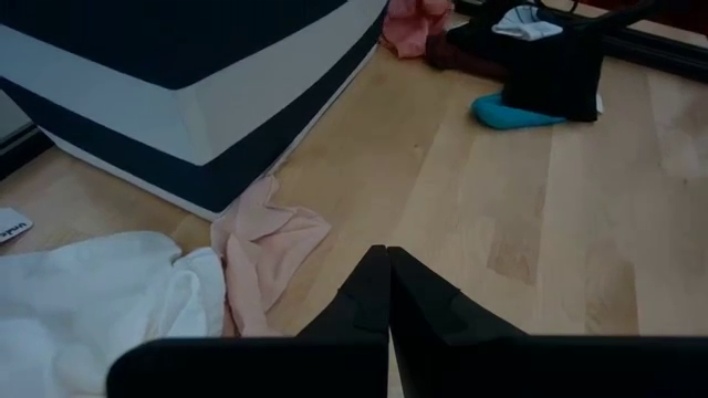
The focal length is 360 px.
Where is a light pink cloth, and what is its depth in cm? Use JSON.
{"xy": [266, 245], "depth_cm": 28.8}
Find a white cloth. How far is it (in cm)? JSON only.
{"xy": [100, 299], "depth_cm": 24.0}
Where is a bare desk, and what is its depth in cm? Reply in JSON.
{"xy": [531, 243], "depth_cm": 33.5}
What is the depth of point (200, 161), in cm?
23.6
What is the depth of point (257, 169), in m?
0.31
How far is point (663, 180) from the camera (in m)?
0.41
